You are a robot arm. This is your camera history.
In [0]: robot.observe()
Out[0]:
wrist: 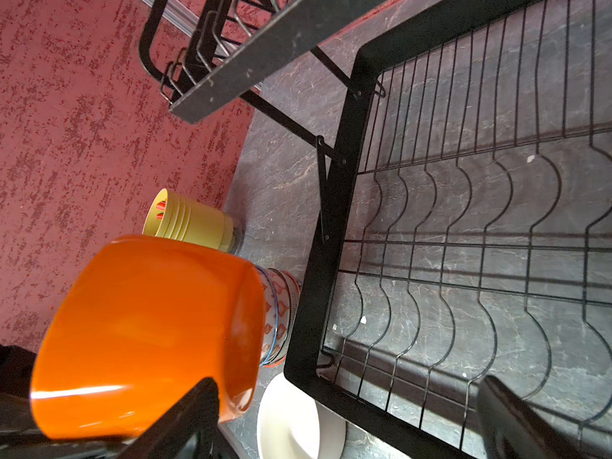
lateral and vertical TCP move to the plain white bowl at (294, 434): 61 millimetres left, then 293 millimetres down
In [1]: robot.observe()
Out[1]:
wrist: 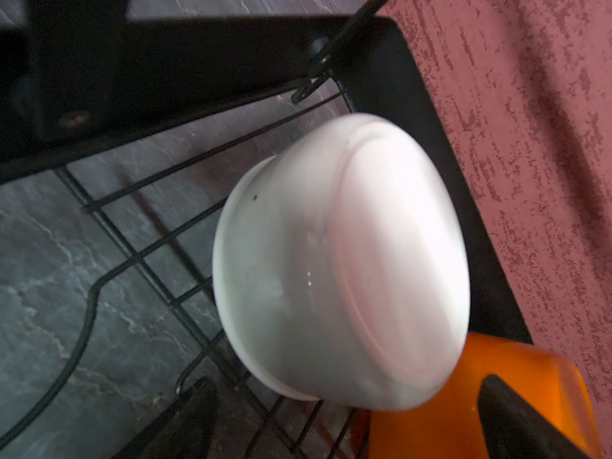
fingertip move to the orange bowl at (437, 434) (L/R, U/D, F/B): 40 millimetres right, then 35 millimetres down, then 8 millimetres forward
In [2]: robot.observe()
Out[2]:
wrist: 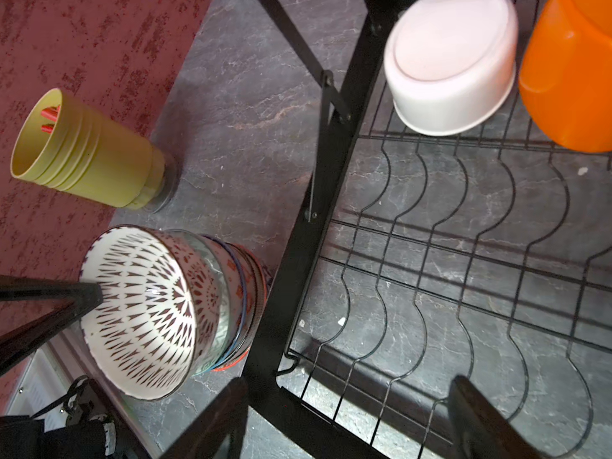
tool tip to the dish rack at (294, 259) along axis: 159 millimetres
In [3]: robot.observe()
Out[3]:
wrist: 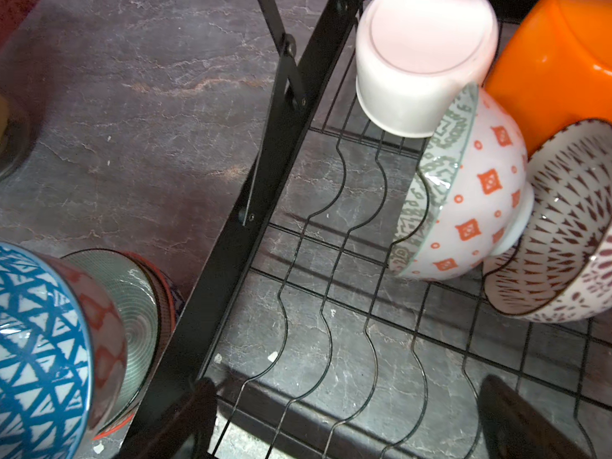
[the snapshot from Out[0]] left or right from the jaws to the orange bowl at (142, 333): Left
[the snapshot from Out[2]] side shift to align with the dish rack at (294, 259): 42 millimetres left
